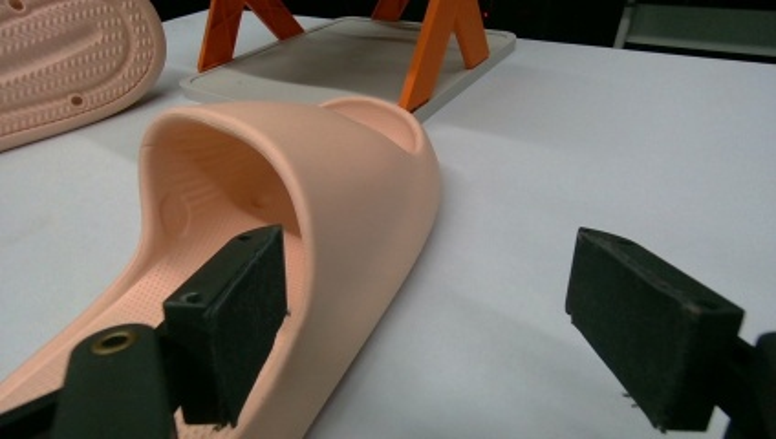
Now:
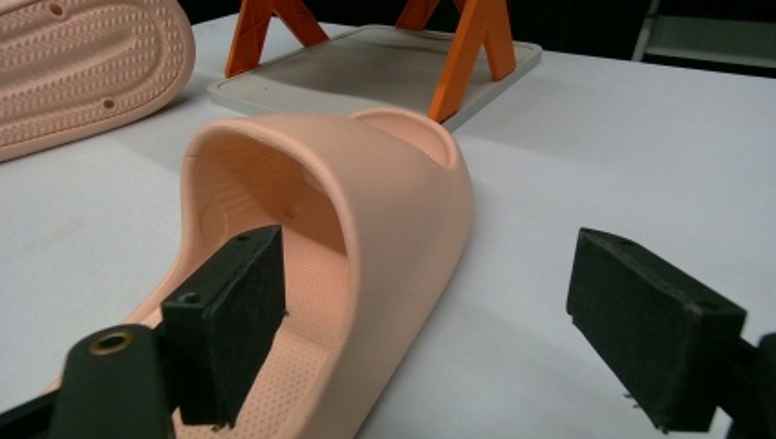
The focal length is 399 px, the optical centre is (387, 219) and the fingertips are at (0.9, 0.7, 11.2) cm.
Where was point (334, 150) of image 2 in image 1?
[290, 137]
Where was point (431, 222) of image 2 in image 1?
[393, 206]
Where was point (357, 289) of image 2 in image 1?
[313, 272]
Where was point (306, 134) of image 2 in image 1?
[263, 120]
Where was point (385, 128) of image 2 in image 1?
[350, 116]
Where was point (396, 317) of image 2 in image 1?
[357, 299]
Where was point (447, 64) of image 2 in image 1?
[416, 53]
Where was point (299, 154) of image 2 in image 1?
[250, 139]
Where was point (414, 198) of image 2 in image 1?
[374, 183]
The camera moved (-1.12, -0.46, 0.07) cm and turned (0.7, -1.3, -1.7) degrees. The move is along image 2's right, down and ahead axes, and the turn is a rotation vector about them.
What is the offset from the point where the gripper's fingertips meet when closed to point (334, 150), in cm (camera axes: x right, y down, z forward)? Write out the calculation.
Match in image 1: (290, 137)
Lens distortion: small
With the camera's turn undone = (290, 137) rotated by (-0.7, 1.3, 1.7) degrees = (302, 140)
Parallax in x = 302 - 334 = -32 px
Pixels from centre = 302 - 387 = -85 px
Depth = (focal length · move right - pixels from centre · move ahead) / parallax = (399 · (-1.12) - (-85) · 0.07) / (-32) = (-446.88 - (-5.95)) / (-32) = -440.93 / (-32) = 13.8 cm
Right of the camera = (x - centre x) · depth / focal length = (334 - 387) · 13.8 / 399 = -1.8 cm
Down from the camera = (y - centre y) · depth / focal length = (150 - 219) · 13.8 / 399 = -2.4 cm
From the fingertips = (right, down, depth) - fingertips = (-1.8, -2.4, 13.8) - (0.9, 0.7, 11.2) = (-2.7, -3.1, 2.6) cm
Between the fingers? no
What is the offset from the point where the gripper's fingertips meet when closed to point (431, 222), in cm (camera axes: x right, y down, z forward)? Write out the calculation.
Match in image 1: (393, 206)
Lens distortion: small
With the camera's turn undone = (393, 206) rotated by (-0.7, 1.3, 1.7) degrees = (402, 211)
Parallax in x = 402 - 431 = -29 px
Pixels from centre = 402 - 387 = 15 px
Depth = (focal length · move right - pixels from centre · move ahead) / parallax = (399 · (-1.12) - 15 · 0.07) / (-29) = (-446.88 - 1.05) / (-29) = -447.93 / (-29) = 15.4 cm
Right of the camera = (x - centre x) · depth / focal length = (431 - 387) · 15.4 / 399 = 1.7 cm
Down from the camera = (y - centre y) · depth / focal length = (222 - 219) · 15.4 / 399 = 0.1 cm
From the fingertips = (right, down, depth) - fingertips = (1.7, 0.1, 15.4) - (0.9, 0.7, 11.2) = (0.8, -0.6, 4.2) cm
Between the fingers? no
